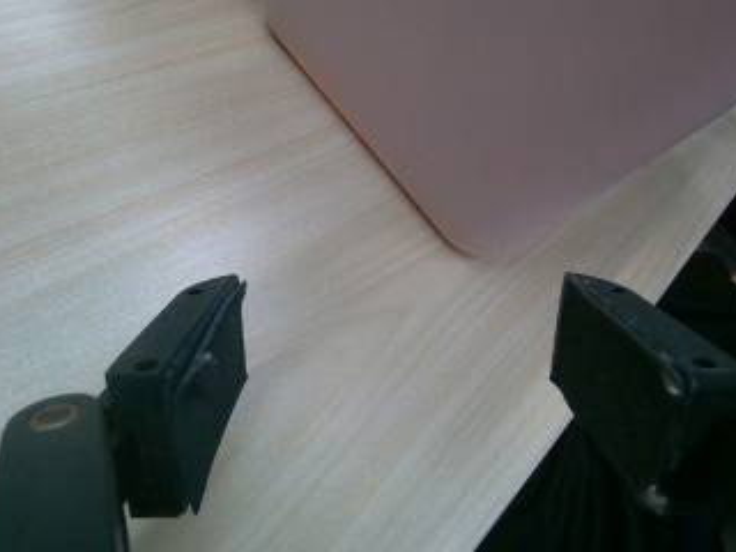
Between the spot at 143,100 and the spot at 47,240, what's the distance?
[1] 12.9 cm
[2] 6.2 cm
2
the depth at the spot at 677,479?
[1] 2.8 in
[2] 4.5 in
1
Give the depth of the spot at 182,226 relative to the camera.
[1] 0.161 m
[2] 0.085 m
1
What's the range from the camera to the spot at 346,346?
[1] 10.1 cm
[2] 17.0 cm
2
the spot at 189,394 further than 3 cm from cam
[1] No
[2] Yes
2
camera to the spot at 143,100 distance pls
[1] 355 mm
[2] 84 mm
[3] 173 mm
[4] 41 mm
3
